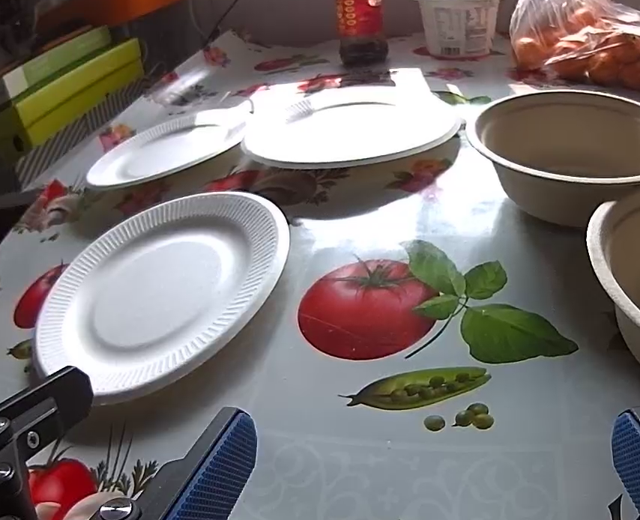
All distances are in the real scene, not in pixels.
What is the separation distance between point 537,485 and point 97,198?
1.410 ft

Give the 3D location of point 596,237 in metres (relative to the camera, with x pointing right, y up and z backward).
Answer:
(0.106, 0.010, -0.154)

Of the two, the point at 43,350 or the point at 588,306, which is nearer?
the point at 588,306

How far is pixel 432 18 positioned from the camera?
20.54 inches

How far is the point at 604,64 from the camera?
1.294 ft

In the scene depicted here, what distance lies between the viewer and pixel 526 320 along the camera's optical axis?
0.19m

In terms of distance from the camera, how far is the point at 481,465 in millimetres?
143

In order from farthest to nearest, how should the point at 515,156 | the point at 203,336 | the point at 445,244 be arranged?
1. the point at 515,156
2. the point at 445,244
3. the point at 203,336

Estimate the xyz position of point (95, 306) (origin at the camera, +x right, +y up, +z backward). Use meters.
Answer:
(-0.147, -0.027, -0.271)

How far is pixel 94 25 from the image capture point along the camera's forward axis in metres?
0.67

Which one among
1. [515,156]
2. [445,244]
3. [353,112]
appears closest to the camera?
[445,244]

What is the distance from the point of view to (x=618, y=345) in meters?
0.17

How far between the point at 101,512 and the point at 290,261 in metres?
0.20

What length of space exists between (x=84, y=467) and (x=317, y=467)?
115 mm

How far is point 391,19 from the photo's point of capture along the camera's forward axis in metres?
0.71

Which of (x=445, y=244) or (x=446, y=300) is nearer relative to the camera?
(x=446, y=300)

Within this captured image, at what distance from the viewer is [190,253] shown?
0.29m

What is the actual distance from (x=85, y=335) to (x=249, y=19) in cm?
72.5

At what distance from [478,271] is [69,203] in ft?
1.32

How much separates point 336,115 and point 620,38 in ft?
1.03

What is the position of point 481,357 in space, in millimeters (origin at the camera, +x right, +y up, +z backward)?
(66, -41, -180)

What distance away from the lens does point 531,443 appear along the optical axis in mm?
144

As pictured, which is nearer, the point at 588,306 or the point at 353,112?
the point at 588,306
